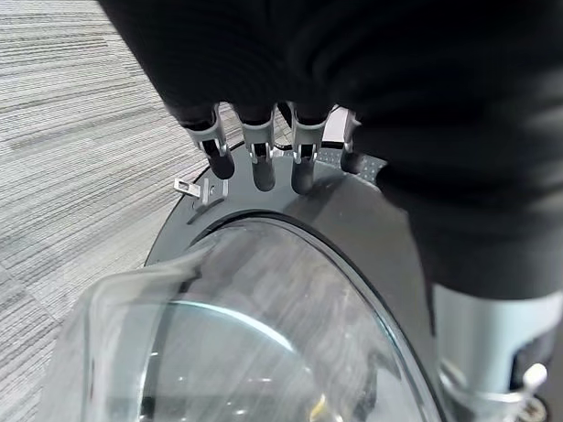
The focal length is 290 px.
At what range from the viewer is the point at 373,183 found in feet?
0.46

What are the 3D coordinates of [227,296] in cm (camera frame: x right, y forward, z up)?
(-3.3, 17.5, -5.2)

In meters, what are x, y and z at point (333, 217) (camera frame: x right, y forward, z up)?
(0.028, 0.150, -0.003)

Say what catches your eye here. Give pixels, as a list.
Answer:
- glass bowl [245,327]

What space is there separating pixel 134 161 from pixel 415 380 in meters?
0.64

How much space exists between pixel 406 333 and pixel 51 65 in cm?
73.9

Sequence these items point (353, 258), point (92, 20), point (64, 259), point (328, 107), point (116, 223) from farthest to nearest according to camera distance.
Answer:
point (92, 20) > point (116, 223) > point (64, 259) > point (353, 258) > point (328, 107)

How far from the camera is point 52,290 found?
1.502 feet

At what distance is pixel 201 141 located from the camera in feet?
0.45

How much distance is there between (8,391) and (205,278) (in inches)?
17.04

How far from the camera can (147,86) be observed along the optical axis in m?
0.70

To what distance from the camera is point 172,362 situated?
167 mm

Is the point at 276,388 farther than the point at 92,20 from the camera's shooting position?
No

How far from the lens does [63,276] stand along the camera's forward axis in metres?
0.47

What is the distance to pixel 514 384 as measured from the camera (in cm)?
6.7

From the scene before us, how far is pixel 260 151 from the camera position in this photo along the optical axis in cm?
14.6

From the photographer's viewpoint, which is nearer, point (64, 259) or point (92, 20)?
point (64, 259)

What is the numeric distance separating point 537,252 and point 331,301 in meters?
0.11
